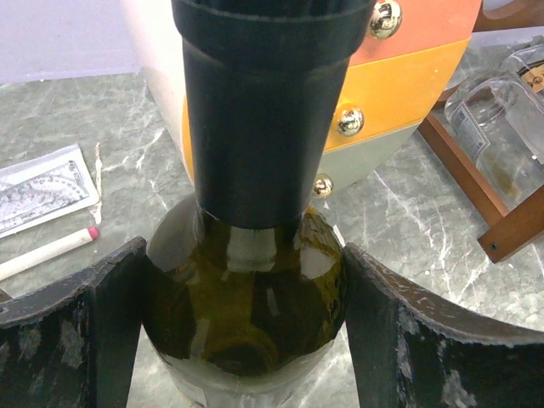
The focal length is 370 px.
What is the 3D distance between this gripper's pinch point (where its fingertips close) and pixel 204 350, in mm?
48

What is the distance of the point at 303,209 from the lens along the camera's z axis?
101 mm

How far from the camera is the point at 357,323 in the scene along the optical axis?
117mm

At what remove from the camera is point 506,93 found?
432mm

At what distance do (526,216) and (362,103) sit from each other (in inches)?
7.58

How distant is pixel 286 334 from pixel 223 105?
0.072 metres

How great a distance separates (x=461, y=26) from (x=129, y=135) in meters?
0.330

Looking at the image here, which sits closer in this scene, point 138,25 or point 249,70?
point 249,70

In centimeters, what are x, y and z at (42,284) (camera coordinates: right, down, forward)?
(-19.4, 6.8, 30.2)

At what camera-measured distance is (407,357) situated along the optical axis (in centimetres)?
7.7

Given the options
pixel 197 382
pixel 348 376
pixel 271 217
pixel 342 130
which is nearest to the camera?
pixel 271 217

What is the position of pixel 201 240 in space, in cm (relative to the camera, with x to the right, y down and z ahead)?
(-2.1, 1.1, 10.7)

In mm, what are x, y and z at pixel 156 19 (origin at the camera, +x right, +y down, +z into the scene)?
(-73, -116, 228)

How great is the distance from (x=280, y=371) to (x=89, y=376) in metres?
0.055

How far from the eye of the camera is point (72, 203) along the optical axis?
1.132ft

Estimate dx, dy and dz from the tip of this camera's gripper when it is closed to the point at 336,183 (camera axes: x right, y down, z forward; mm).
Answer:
(70, -38, 201)

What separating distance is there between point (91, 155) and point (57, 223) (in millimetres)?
89

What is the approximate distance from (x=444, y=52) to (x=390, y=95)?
4.9 centimetres

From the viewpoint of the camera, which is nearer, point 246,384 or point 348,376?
point 246,384

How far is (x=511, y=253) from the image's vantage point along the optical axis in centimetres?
35.6

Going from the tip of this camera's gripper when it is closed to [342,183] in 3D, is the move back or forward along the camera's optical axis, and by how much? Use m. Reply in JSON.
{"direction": "forward", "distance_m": 0.209}

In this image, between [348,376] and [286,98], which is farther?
[348,376]

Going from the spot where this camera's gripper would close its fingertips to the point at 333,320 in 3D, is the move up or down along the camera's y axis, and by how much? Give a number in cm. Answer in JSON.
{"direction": "down", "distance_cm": 2.0}

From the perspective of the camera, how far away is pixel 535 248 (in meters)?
0.390

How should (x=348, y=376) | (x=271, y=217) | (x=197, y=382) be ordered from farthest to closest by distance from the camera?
(x=348, y=376)
(x=197, y=382)
(x=271, y=217)

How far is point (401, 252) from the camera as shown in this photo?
366mm

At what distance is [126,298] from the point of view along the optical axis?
0.111m
